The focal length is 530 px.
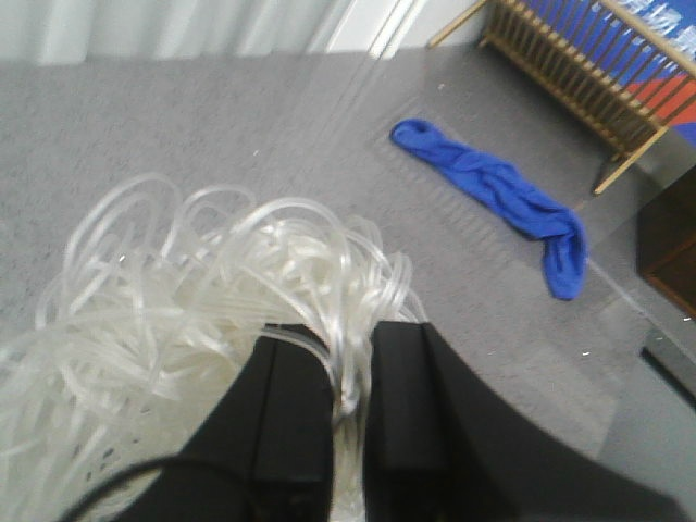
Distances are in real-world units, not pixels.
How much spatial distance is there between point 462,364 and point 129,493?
3.44 inches

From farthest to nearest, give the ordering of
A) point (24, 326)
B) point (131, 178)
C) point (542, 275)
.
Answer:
point (542, 275), point (131, 178), point (24, 326)

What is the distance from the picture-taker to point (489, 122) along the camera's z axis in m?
1.016

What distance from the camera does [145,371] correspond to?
0.133 m

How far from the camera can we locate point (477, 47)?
1.233m

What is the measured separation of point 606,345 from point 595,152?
0.592 m

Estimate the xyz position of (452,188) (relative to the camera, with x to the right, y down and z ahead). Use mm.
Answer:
(156, -72, 802)

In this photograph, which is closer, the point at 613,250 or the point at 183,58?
the point at 183,58

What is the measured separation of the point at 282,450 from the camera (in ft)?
0.251

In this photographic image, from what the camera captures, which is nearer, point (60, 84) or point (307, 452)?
point (307, 452)

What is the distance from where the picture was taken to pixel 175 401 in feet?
0.424

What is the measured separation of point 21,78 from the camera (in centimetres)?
49.6

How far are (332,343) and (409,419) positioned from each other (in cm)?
2.8

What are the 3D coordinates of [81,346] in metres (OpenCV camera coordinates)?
(-0.068, 0.028, 0.137)

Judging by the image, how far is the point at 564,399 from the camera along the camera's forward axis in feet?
2.018

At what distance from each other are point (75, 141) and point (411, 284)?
35.7 centimetres

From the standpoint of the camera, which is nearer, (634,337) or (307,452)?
(307,452)

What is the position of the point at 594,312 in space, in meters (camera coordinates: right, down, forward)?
(0.361, 0.112, 0.791)

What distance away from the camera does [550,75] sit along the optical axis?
107.8 cm

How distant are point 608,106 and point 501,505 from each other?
1.106 metres

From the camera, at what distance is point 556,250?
30.34 inches

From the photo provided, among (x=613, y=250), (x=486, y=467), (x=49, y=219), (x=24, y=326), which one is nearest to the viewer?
(x=486, y=467)

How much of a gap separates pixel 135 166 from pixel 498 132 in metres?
0.709
